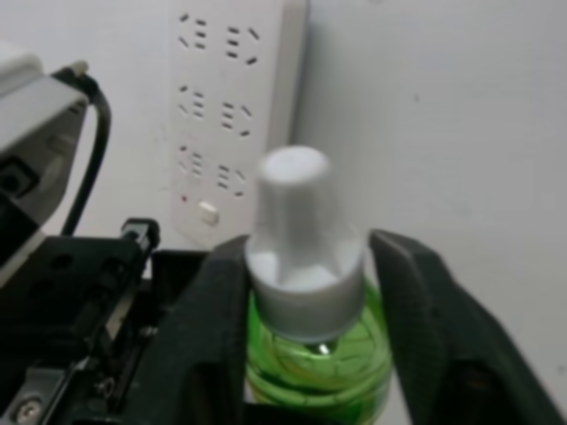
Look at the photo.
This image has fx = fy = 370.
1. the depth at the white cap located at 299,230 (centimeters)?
7.6
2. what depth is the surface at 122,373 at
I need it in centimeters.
11.4
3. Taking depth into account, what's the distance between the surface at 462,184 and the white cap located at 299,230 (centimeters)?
15.7
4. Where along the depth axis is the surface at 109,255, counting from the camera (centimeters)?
11.8
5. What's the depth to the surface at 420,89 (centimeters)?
19.2
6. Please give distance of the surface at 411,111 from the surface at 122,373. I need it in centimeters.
17.9
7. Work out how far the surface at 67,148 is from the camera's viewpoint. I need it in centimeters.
10.4
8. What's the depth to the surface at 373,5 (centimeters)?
18.8
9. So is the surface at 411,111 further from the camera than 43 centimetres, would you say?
no
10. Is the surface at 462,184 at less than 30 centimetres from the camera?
yes
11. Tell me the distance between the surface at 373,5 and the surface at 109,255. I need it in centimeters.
17.2
